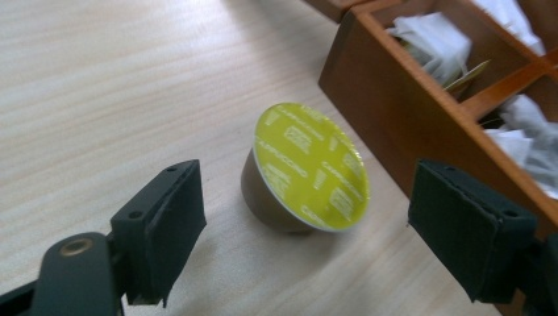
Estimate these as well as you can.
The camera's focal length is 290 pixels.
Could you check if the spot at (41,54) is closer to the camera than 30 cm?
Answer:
yes
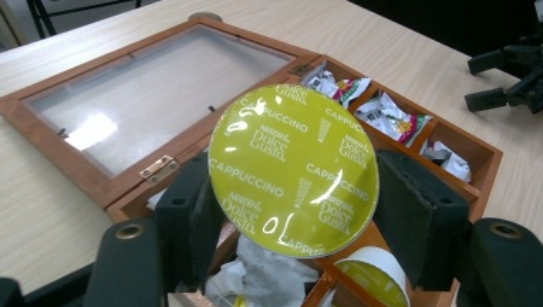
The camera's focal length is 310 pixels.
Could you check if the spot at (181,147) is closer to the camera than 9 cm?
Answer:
no
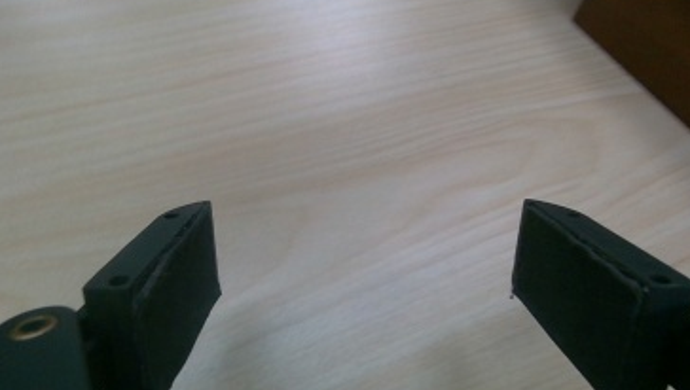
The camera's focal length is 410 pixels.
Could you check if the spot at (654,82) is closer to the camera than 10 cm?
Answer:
no
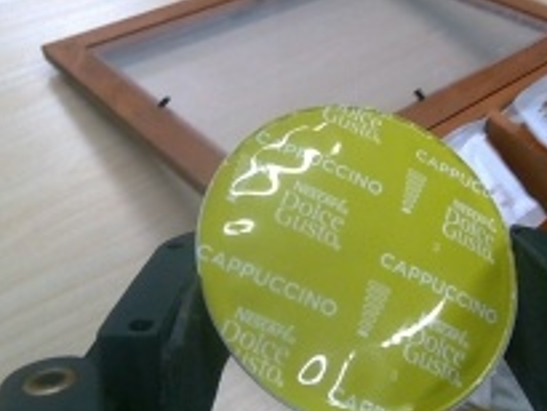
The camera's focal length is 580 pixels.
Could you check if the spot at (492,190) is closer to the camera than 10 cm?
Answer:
no
